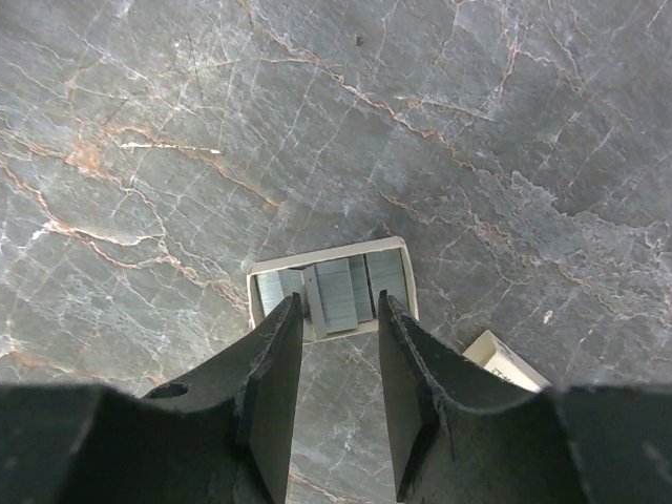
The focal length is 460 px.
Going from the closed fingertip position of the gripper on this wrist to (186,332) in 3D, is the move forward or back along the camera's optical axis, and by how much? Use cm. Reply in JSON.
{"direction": "forward", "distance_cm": 2.3}

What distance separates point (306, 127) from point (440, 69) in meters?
0.05

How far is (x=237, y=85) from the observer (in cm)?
15.3

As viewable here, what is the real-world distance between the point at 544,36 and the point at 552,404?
158 mm

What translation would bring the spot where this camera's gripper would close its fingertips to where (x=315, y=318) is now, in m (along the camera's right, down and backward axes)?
(-0.009, 0.007, -0.017)

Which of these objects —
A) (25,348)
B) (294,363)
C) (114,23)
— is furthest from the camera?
(25,348)

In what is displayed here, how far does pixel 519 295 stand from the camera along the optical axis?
0.579ft

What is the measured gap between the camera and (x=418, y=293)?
174mm

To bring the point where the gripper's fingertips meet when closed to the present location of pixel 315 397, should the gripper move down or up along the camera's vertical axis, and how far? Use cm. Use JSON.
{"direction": "down", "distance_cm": 4.1}

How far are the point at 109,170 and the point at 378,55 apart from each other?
0.328ft

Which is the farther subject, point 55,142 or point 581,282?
point 581,282

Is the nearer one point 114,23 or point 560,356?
point 114,23

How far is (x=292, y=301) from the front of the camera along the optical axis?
0.14 metres

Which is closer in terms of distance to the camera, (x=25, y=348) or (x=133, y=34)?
(x=133, y=34)

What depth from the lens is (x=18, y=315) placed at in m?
0.17

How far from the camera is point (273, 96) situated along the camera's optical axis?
0.15 m

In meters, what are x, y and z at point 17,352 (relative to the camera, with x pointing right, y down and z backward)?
(-0.119, 0.038, -0.171)

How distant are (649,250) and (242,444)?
0.18m

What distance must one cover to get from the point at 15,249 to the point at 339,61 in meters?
0.13

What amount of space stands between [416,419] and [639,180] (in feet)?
0.49

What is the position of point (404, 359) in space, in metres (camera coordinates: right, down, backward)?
(0.014, 0.022, -0.092)

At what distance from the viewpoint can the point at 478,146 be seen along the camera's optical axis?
16.2 cm

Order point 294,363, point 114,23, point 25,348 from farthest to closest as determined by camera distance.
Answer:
point 25,348 > point 114,23 > point 294,363

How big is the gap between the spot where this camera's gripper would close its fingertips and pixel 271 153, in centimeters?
5.7

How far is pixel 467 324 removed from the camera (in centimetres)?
17.8

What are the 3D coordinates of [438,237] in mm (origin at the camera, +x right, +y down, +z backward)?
(38, -5, -169)

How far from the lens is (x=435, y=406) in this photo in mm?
63
